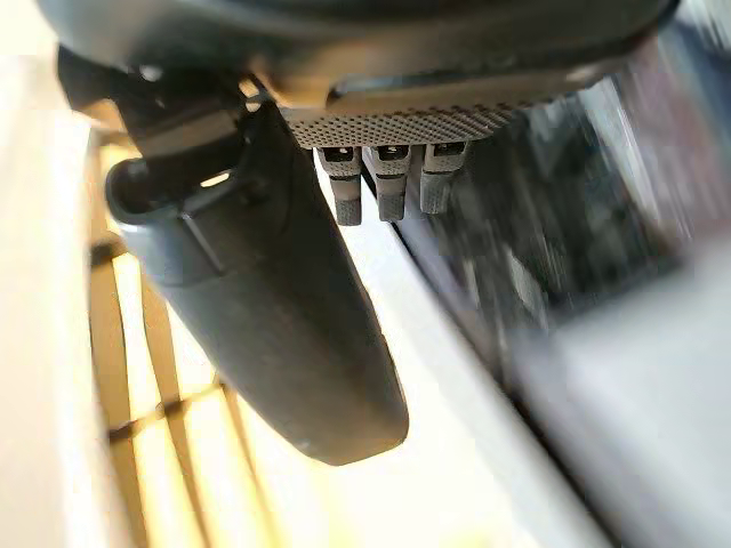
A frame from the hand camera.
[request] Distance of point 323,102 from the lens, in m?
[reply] About 0.056 m.
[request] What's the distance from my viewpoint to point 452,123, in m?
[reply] Around 0.076 m.
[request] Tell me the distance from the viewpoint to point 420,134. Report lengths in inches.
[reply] 3.4 in.
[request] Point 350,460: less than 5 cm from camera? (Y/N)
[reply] N
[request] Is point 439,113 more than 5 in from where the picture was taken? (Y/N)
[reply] N
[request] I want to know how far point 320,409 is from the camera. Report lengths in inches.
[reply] I'd estimate 2.9 in.
